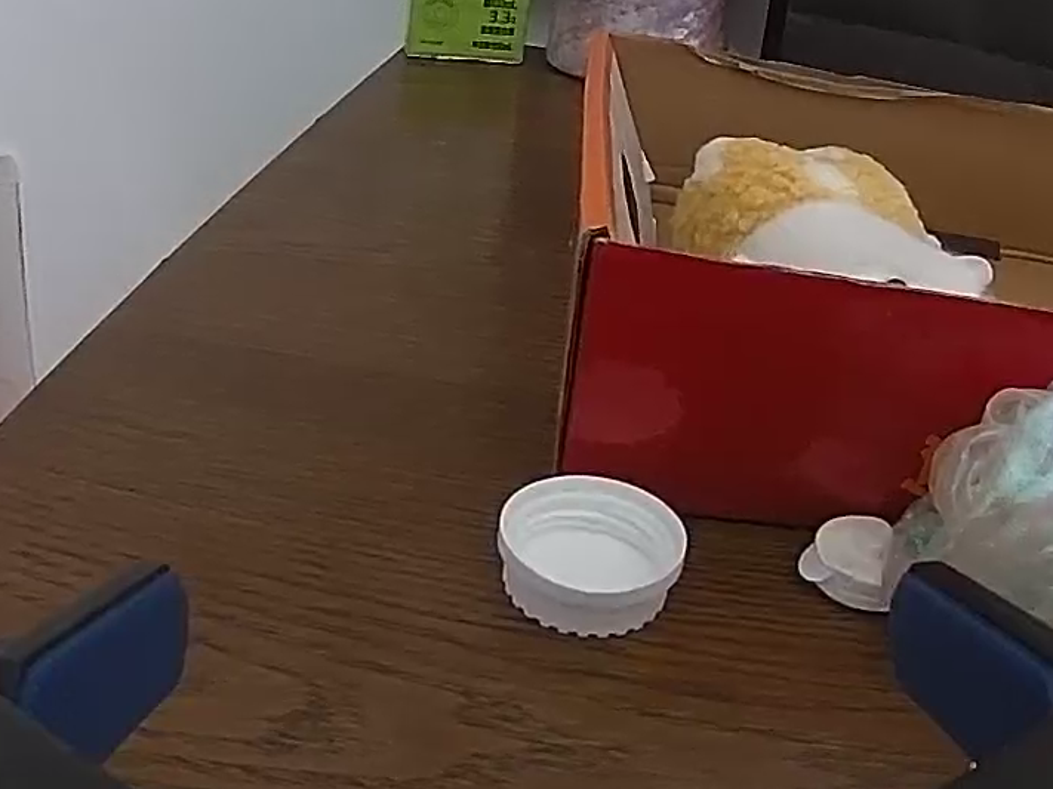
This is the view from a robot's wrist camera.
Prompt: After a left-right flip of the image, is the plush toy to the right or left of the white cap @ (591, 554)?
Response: Left

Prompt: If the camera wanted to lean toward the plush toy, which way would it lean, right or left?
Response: Right

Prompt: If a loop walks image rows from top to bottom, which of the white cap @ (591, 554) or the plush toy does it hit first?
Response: The plush toy

